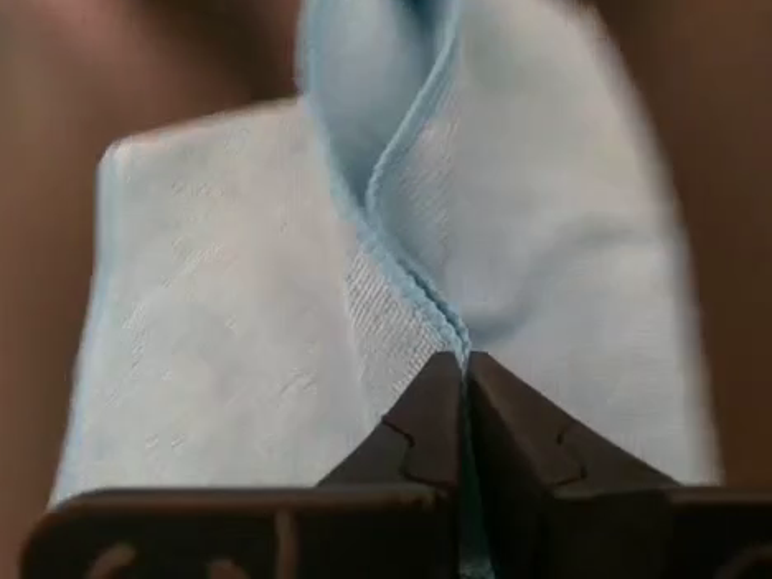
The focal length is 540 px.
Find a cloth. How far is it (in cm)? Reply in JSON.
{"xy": [367, 225], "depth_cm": 16.7}
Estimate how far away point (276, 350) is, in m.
0.167
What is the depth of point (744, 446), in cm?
12.8
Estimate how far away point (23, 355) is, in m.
0.192
